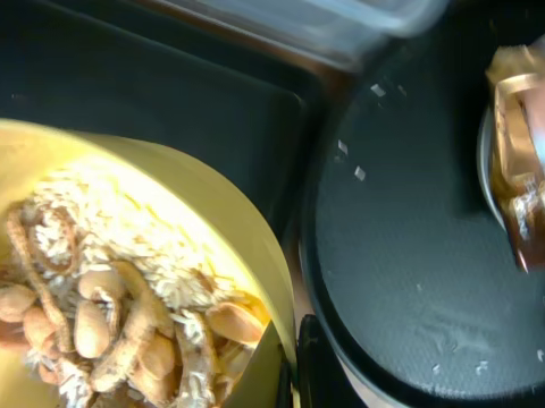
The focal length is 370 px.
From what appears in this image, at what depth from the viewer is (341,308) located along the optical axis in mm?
297

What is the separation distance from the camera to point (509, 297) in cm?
30.4

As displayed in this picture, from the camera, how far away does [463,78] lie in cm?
27.4

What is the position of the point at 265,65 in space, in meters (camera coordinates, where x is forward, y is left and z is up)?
(0.264, 0.005, 0.099)

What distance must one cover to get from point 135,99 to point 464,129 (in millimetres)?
248

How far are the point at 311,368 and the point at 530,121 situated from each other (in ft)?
0.908

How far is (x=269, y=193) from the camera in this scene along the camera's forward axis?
11.01 inches

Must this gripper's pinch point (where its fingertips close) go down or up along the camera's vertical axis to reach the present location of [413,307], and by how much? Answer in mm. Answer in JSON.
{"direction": "down", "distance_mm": 53}

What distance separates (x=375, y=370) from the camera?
304 mm

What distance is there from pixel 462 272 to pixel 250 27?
0.835ft

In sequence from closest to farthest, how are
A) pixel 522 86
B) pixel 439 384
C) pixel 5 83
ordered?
pixel 522 86 < pixel 5 83 < pixel 439 384

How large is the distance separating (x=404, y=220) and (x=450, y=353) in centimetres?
12.8

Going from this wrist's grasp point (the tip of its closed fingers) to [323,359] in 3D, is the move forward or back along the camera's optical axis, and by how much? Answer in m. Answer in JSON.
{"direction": "back", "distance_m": 0.027}

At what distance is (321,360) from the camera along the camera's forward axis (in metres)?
0.068

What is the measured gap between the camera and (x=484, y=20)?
0.267 meters

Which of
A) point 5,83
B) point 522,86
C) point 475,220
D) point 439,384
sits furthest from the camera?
point 439,384

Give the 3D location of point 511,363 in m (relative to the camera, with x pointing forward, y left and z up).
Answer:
(0.313, -0.214, -0.143)

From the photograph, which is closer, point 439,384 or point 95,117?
point 95,117

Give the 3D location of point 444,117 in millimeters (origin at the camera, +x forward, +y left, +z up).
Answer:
(278, -134, 68)

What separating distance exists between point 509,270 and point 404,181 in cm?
12.5

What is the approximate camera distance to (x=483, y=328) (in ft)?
1.006

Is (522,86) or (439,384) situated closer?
(522,86)

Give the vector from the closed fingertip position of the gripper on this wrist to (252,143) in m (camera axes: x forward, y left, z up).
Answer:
(0.178, 0.020, 0.079)

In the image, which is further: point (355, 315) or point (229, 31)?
point (355, 315)

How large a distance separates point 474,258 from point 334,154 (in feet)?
0.490

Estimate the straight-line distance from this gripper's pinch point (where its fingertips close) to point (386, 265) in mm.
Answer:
217

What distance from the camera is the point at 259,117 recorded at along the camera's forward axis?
0.888ft
